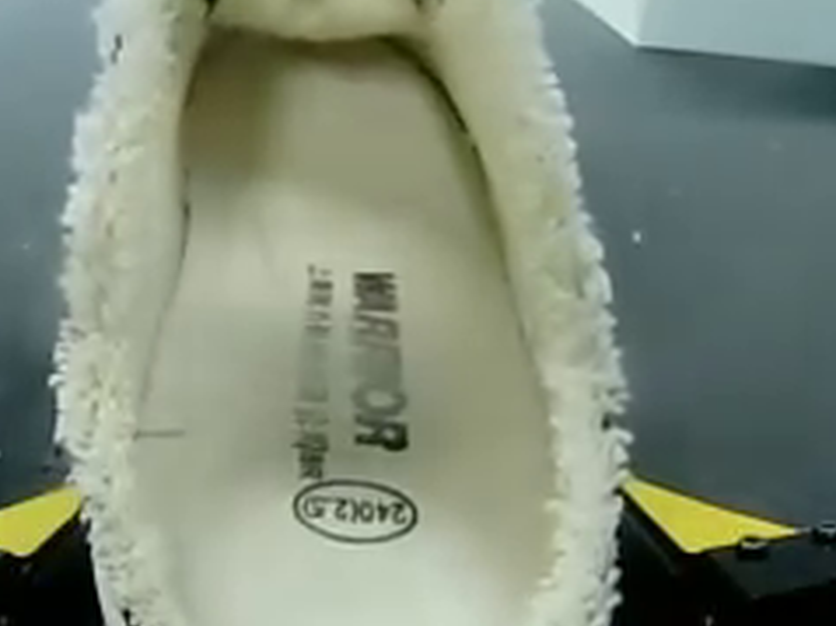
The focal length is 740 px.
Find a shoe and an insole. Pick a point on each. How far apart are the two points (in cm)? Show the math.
Shoe: pixel (341, 382), depth ≈ 11.9 cm
Insole: pixel (341, 463), depth ≈ 10.6 cm
Offset across the image ≈ 1.0 cm
Depth offset = 11.9 - 10.6 = 1.3 cm
Distance = sqrt(offset across the image^2 + depth offset^2) = sqrt(1.0^2 + 1.3^2) = 1.6 cm
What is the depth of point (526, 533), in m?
0.091
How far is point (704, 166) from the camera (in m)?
0.257
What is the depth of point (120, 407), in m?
0.082
